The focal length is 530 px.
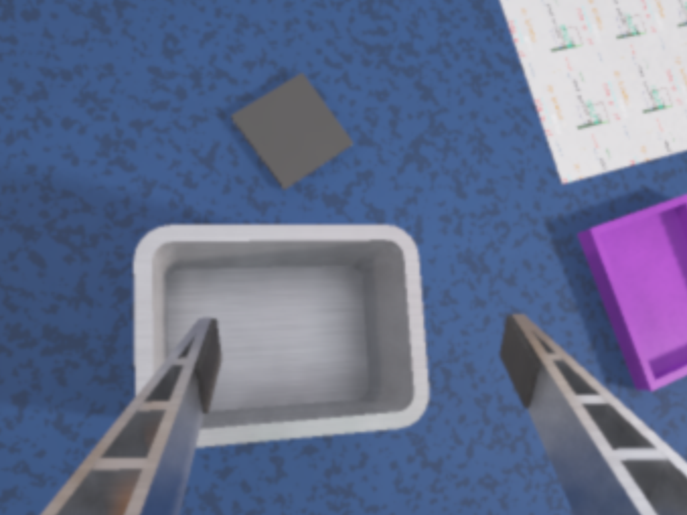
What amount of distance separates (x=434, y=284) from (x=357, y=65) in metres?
0.162

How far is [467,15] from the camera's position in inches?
16.10

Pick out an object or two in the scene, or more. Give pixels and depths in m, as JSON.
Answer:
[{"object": "tile", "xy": [292, 130], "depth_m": 0.354}, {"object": "tray", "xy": [663, 292], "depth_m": 0.403}, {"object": "bin", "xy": [288, 325], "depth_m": 0.332}]

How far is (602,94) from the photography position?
426 millimetres

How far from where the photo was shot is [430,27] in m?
0.399

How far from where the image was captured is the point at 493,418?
1.167 feet

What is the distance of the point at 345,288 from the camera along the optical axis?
0.345 m

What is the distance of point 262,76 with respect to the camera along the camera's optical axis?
361 millimetres

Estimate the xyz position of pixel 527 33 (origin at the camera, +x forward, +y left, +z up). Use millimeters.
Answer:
(419, -141, 171)

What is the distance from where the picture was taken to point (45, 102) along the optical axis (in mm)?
325

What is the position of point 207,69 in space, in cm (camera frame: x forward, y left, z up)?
(35.3, 8.9, 12.2)

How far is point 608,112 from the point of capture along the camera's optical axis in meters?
0.424
